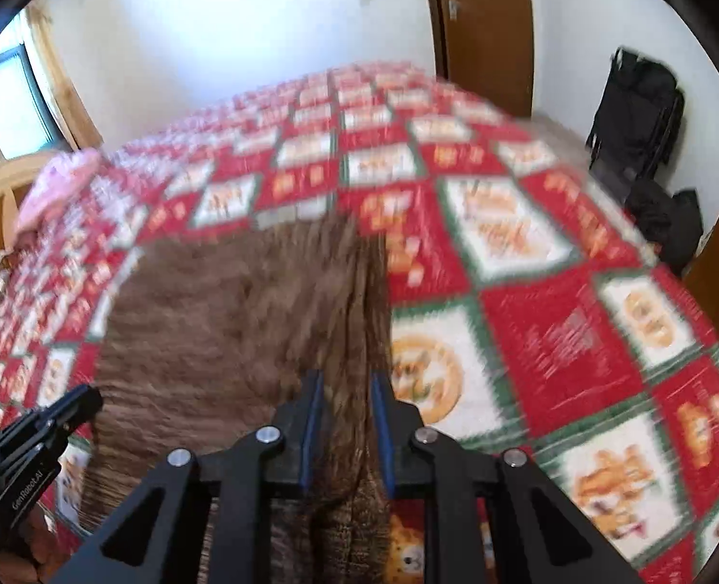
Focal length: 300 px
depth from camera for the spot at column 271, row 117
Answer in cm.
That's 55.6 centimeters.
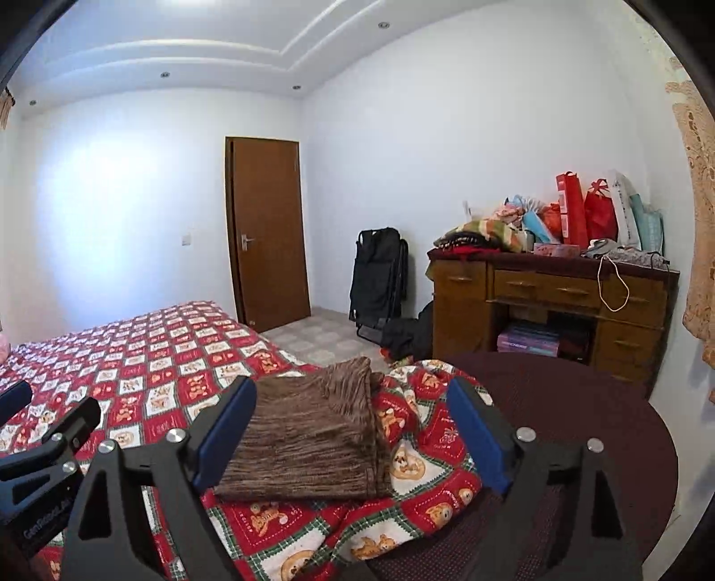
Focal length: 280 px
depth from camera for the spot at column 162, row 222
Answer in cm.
That's 199.6 centimeters.
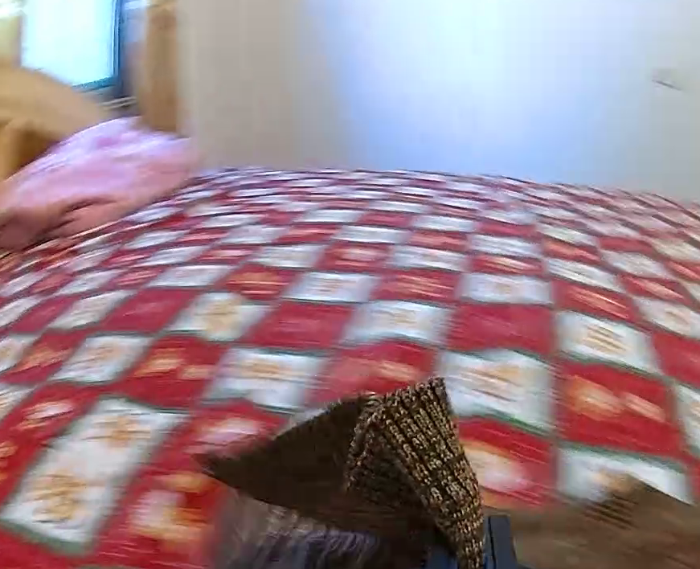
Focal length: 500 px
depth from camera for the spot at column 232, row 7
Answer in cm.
That's 204.7 centimeters.
